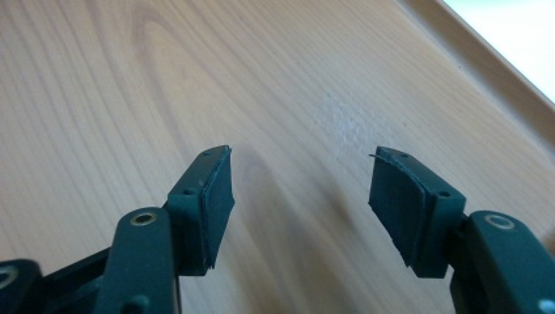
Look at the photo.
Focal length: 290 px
Operator: How far is the point at x=415, y=178 from me, looking through this camera?
[1] 7.8 centimeters
[2] 17.1 centimeters
Robot: 1
Operator: Kindly provide the distance between the point at x=399, y=208 and the point at x=148, y=32.
[1] 7.0 centimeters
[2] 14.5 centimeters
Robot: 2
Operator: Estimate depth: the point at x=148, y=32.
[1] 8.9 centimeters
[2] 24.4 centimeters
[3] 14.7 centimeters
Robot: 3
Operator: how far away is the point at x=530, y=164 from the camera in this shot
[1] 21.4 centimeters
[2] 13.3 centimeters
Robot: 2
Operator: Which has the larger distance to the camera, the point at x=399, y=208 or the point at x=292, y=160?
[1] the point at x=399, y=208
[2] the point at x=292, y=160
Robot: 2
Operator: Give me the range from the camera to the point at x=62, y=237.
[1] 8.4 centimeters
[2] 12.5 centimeters
Robot: 2
Operator: I need the actual distance from the point at x=15, y=90 to the point at x=292, y=160, not the on-screen one.
[1] 9.2 centimeters
[2] 14.1 centimeters
[3] 21.6 centimeters
[4] 33.0 centimeters
Robot: 2
